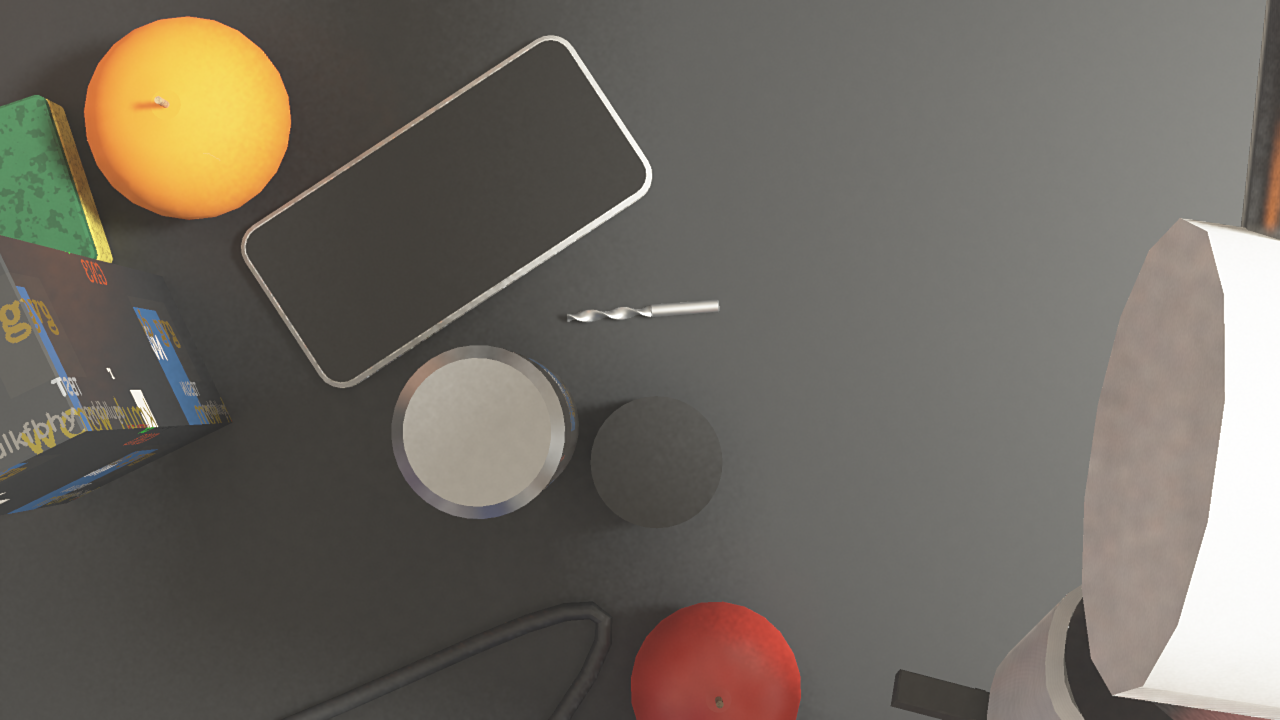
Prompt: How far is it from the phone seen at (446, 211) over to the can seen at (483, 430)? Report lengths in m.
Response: 0.150 meters.

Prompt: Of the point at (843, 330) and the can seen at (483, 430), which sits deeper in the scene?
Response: The point at (843, 330).

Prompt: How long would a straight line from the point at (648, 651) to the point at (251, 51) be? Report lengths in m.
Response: 0.252 meters.

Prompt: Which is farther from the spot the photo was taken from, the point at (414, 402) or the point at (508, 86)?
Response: The point at (508, 86).

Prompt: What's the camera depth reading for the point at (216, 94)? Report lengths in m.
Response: 0.655 meters.

